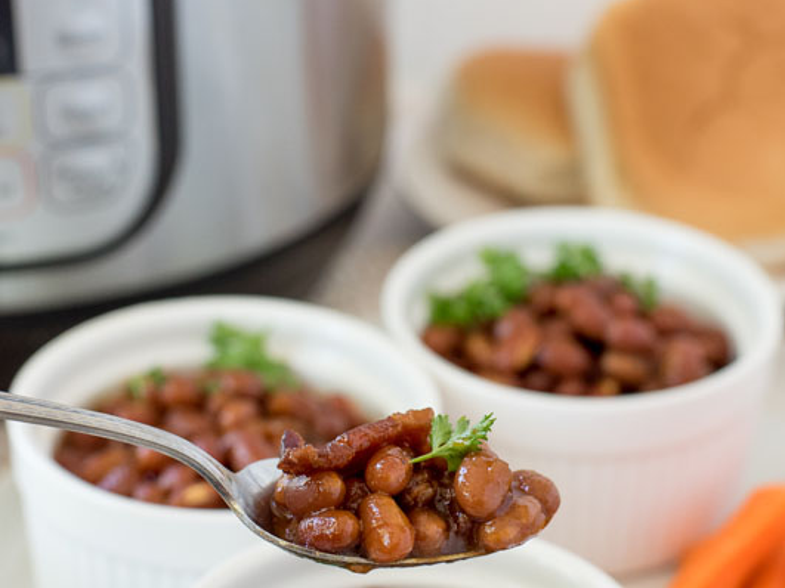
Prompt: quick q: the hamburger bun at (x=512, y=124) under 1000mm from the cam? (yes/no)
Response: yes

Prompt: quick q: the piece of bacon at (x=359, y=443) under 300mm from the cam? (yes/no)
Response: no

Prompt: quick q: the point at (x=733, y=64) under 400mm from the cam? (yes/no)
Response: no

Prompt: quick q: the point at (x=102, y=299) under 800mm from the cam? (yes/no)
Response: yes

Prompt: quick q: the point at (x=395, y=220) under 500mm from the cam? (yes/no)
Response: no

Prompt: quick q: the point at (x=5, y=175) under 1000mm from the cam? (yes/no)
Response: yes

